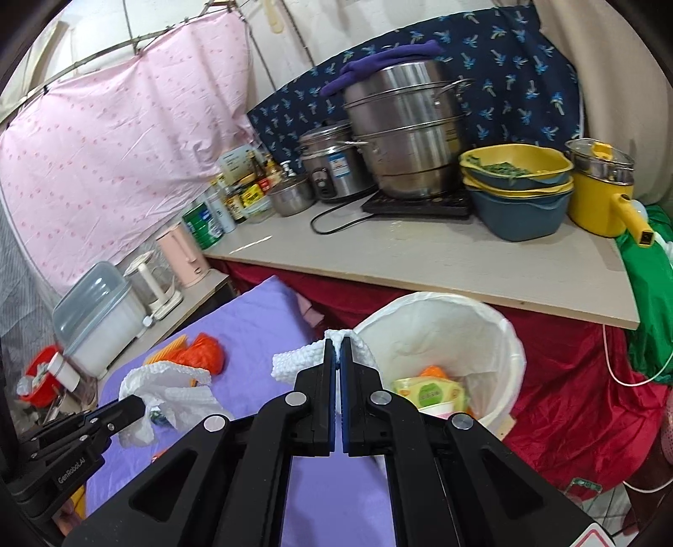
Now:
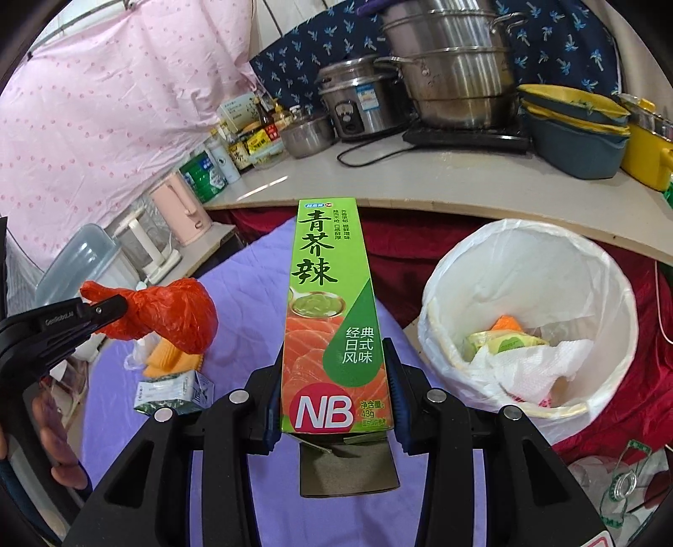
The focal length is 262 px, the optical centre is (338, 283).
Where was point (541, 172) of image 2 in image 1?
[474, 239]
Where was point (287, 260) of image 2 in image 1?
[260, 316]
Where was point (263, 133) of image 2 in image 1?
[256, 187]
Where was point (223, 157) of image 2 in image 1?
[221, 209]
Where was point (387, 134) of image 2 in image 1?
[357, 196]
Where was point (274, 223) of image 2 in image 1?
[259, 277]
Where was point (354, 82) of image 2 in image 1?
[328, 151]
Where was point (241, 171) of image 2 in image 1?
[236, 222]
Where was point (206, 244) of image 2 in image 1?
[205, 288]
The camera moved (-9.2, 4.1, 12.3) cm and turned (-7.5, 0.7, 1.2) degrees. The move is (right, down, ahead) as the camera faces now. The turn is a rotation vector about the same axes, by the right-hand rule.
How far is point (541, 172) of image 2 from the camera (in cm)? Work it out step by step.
Match in image 1: (474, 239)
Lens distortion: too large to triangulate
Depth ≈ 31.3 cm
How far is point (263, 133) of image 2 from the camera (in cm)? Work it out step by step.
Match in image 1: (256, 187)
Lens distortion: too large to triangulate
Depth ≈ 91.1 cm
